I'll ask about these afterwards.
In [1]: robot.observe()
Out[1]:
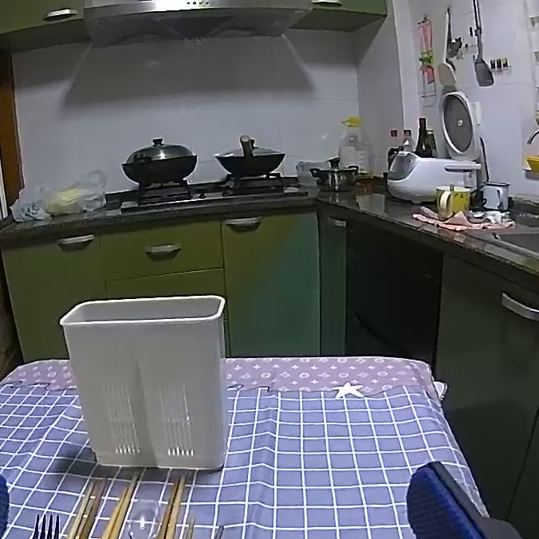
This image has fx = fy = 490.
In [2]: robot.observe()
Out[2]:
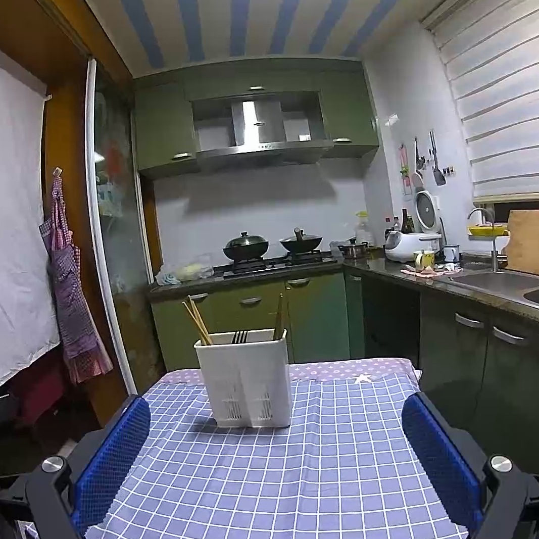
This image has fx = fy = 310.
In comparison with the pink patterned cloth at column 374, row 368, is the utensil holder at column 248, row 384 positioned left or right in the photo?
Left.
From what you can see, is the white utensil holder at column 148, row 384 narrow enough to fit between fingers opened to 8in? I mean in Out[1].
Yep.
